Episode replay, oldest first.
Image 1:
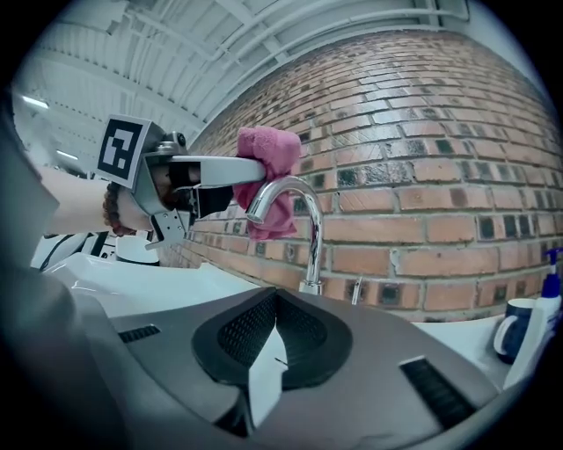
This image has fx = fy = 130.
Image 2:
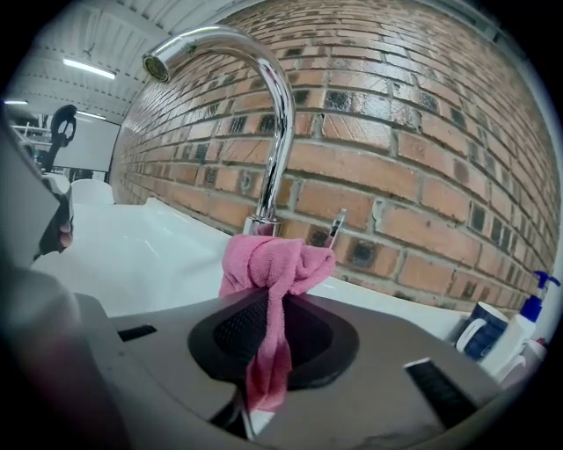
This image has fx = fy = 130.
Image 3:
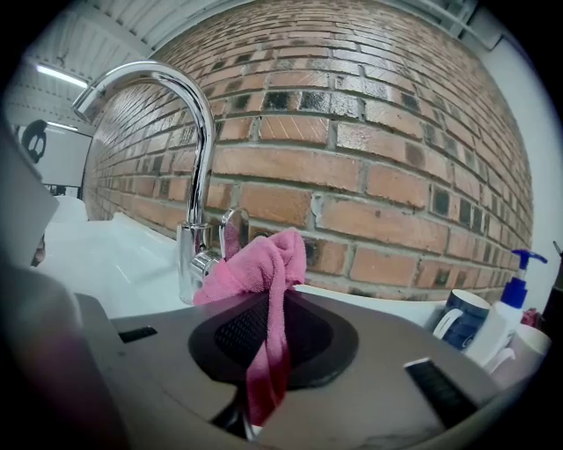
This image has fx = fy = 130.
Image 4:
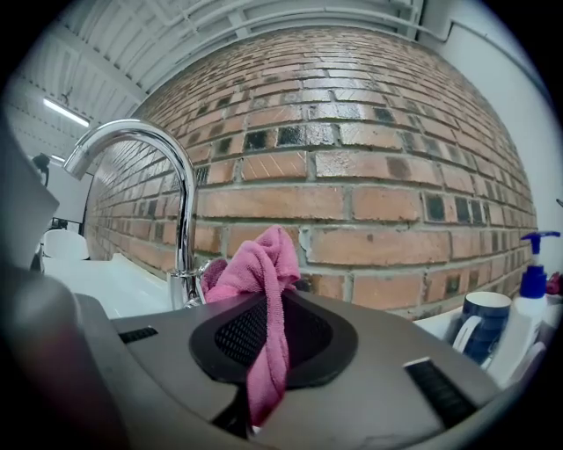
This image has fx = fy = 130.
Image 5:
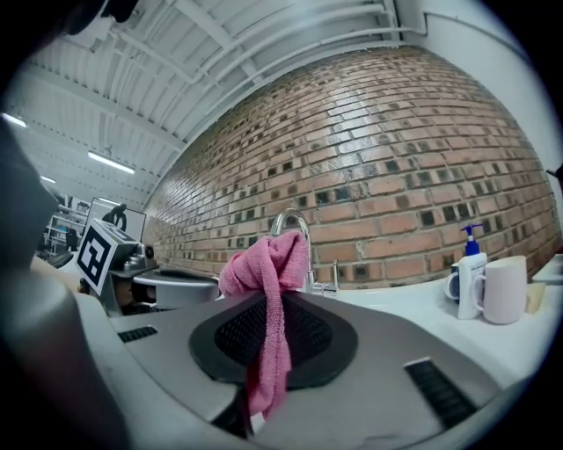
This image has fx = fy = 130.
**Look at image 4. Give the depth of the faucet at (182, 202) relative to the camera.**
137 mm

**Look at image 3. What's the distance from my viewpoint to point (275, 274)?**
98 mm

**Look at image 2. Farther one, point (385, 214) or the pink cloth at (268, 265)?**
point (385, 214)

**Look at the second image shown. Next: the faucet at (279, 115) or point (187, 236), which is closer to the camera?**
the faucet at (279, 115)

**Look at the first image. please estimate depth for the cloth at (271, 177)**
151 mm

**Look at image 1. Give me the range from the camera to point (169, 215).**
122 mm

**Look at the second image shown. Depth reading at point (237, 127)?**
243 mm

